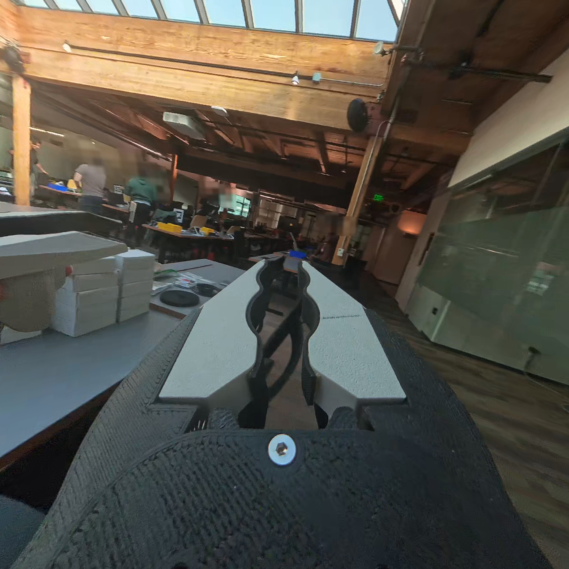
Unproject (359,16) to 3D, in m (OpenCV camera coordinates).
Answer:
(1.023, -3.669, 3.264)

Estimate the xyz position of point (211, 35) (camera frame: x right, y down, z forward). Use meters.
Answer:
(-1.200, -4.098, 3.923)

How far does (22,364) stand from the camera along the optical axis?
640 mm

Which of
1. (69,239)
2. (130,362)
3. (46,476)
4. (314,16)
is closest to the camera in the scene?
(69,239)

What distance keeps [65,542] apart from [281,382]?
17.93 inches

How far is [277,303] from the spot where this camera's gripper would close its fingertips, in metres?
3.890

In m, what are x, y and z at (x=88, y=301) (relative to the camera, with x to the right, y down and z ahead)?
(-0.661, 0.058, 0.805)

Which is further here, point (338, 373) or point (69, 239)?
point (69, 239)

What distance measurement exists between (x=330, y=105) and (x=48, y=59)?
5.721 meters

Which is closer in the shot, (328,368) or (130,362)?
(328,368)

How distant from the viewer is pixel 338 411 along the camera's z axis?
0.200 ft

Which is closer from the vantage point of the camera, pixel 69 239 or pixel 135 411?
pixel 135 411

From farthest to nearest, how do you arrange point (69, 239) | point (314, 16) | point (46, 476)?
point (314, 16)
point (46, 476)
point (69, 239)

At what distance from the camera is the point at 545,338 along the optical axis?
1428 millimetres

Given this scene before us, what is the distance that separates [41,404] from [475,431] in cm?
81.1

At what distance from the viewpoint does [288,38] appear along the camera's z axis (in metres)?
3.658

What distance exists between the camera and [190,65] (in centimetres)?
409.3

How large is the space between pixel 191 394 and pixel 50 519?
1.21 inches

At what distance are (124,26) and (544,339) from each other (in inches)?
282.01

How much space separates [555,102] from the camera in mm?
1907

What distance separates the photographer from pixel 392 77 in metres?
2.736

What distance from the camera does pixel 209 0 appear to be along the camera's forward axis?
3.794m

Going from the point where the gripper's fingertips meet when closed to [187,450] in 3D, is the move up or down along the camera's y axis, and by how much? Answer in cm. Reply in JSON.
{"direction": "down", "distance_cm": 4.8}

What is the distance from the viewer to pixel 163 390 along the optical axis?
0.066m

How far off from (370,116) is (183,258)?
393.3 cm

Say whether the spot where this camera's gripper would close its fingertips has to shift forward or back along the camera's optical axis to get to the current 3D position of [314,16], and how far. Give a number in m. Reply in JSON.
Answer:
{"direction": "forward", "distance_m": 3.323}

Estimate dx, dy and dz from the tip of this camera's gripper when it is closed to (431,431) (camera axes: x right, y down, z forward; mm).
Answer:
(35, 48, -96)
